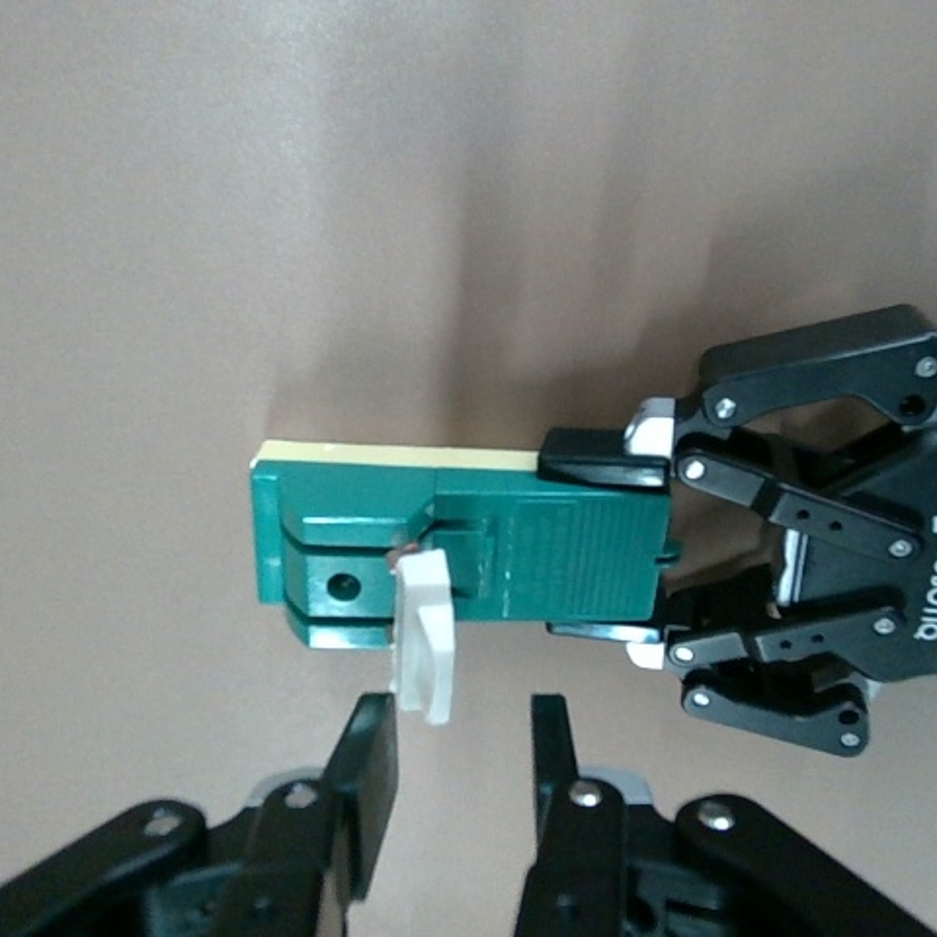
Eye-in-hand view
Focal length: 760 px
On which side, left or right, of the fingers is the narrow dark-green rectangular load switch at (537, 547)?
Right.
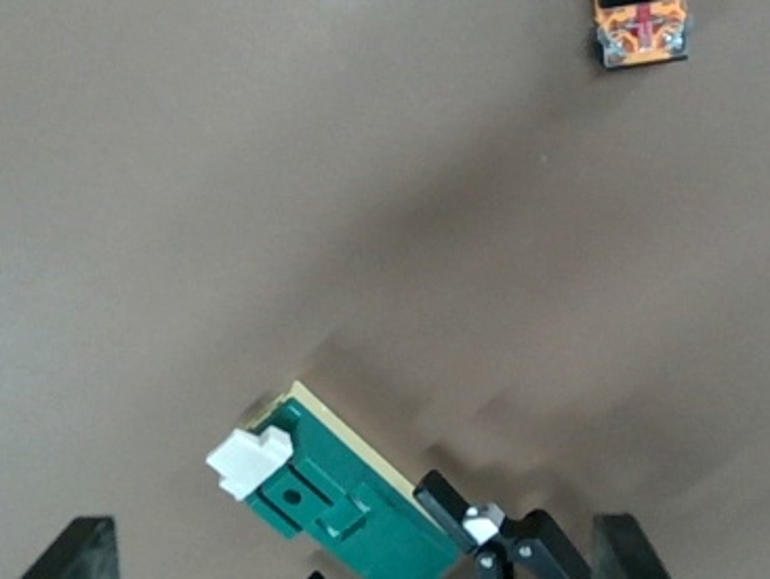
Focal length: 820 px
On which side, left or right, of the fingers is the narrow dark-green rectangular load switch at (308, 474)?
Left.
